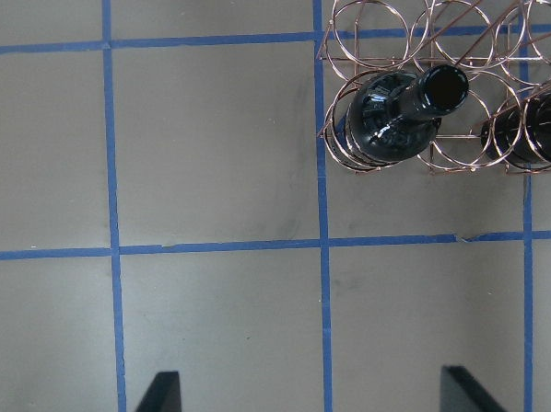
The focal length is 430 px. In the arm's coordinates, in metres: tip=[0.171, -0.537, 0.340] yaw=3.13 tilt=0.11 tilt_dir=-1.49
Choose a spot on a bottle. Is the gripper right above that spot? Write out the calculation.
Bottle: at (391, 123)
Spot straight below the gripper: (290, 275)
Error right in the picture ≈ 0.072 m
Error up in the picture ≈ 0.132 m
Picture right, in the arm's axes = (cos(yaw), sin(yaw)) = (cos(3.13), sin(3.13)) = (-1.000, 0.012)
Picture up, in the arm's axes = (-sin(yaw), cos(yaw)) = (-0.012, -1.000)
Move = error right × picture right + error up × picture up = 0.072 × (-1.000, 0.012) + 0.132 × (-0.012, -1.000) = (-0.074, -0.131) m
Target = tip + move = (0.171, -0.537) + (-0.074, -0.131) = (0.097, -0.668) m
Length of the move = √((-0.074)² + (-0.131)²) = 0.150 m
Lined up (within 0.02 m)? 0.150 ≥ 0.02, so no
